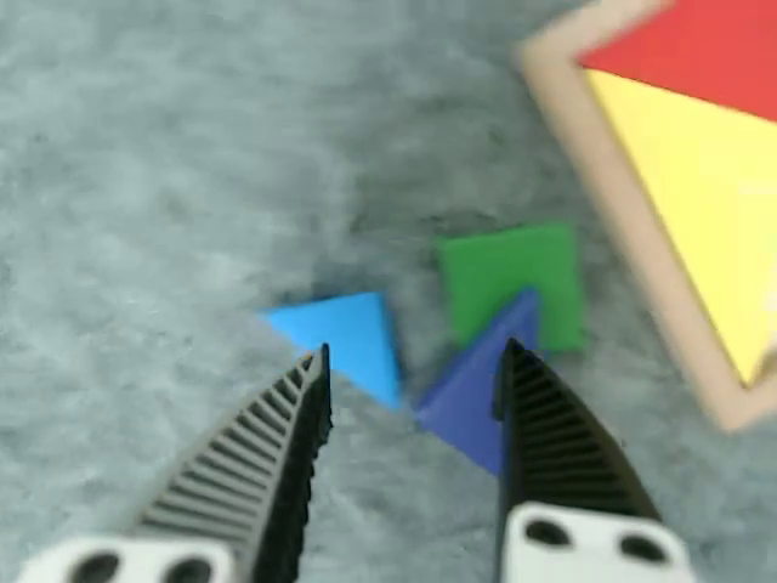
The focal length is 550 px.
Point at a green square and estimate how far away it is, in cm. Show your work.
Location: (487, 267)
Endpoints: (448, 301), (579, 284)
Size in pixels = √((579 − 448)² + (301 − 284)²) = 132 px
Actual size ≈ 3.5 cm
Distance = focal length × actual size ÷ size in pixels = 550 × 3.5 ÷ 132 = 14.6 cm
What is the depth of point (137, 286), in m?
0.151
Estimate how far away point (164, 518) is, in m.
0.078
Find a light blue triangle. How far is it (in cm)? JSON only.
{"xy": [352, 322], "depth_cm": 14.4}
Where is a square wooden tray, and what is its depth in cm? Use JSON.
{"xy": [546, 60], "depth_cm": 13.8}
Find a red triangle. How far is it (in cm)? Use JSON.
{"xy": [705, 49], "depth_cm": 13.4}
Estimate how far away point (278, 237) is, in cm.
15.0
